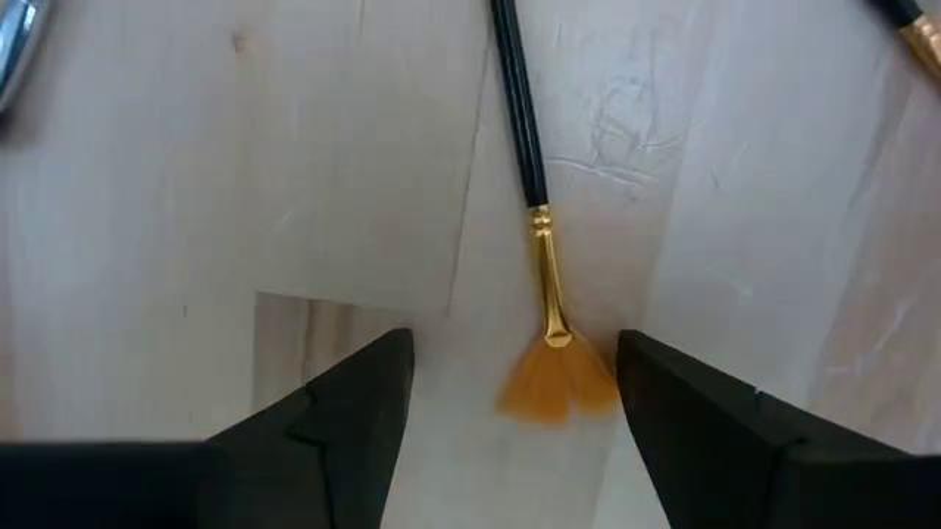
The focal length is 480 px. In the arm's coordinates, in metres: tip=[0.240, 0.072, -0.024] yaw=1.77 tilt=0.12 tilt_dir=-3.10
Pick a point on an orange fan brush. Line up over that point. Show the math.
Orange fan brush: at (547, 341)
Going straight down, the gripper lands at: (517, 349)
Error right in the picture ≈ 0.005 m
Error up in the picture ≈ 0.005 m
Picture right, in the arm's axes = (cos(yaw), sin(yaw)) = (cos(1.77), sin(1.77)) = (-0.198, 0.980)
Picture up, in the arm's axes = (-sin(yaw), cos(yaw)) = (-0.980, -0.198)
Move = error right * picture right + error up * picture up = 0.005 * (-0.198, 0.980) + 0.005 * (-0.980, -0.198) = (-0.006, 0.004) m
New position = tip + move = (0.240, 0.072) + (-0.006, 0.004) = (0.234, 0.076) m
Distance to move = sqrt((-0.006)^2 + 0.004^2) = 0.007 m
Lined up before the move (within 0.02 m)? 0.007 < 0.02, so yes
